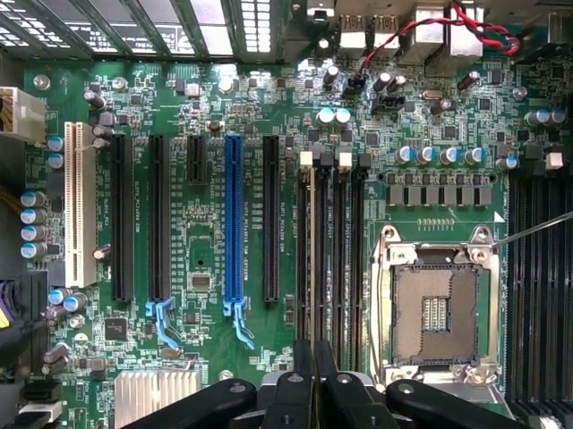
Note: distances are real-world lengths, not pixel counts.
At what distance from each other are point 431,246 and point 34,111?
230 mm

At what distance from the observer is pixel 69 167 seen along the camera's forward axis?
0.18m

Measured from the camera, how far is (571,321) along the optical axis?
208 mm

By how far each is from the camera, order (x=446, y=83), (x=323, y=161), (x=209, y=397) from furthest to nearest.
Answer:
(x=446, y=83) → (x=323, y=161) → (x=209, y=397)

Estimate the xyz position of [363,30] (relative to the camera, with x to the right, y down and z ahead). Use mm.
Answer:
(42, -100, 187)

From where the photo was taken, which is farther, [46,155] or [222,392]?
[46,155]

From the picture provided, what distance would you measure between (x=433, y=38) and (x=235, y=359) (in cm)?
20.3

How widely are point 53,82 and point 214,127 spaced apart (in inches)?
3.66

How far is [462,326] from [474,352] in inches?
0.68

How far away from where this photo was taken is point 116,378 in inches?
7.70

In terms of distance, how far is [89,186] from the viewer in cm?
18.9

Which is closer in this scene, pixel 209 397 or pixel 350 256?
pixel 209 397

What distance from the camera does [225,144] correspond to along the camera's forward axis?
19.3cm

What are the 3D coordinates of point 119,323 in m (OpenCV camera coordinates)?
(-0.094, 0.059, 0.198)

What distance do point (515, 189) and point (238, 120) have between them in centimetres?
16.6

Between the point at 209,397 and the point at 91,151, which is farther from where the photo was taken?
the point at 91,151

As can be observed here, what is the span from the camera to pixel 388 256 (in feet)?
0.67

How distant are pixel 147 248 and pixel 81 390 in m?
0.09

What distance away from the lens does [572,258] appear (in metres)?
0.21

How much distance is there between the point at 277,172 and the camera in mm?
197

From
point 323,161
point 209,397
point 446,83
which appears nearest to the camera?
point 209,397

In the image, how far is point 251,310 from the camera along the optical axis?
203 millimetres

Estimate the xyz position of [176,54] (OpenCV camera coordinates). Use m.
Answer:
(-0.060, -0.091, 0.194)
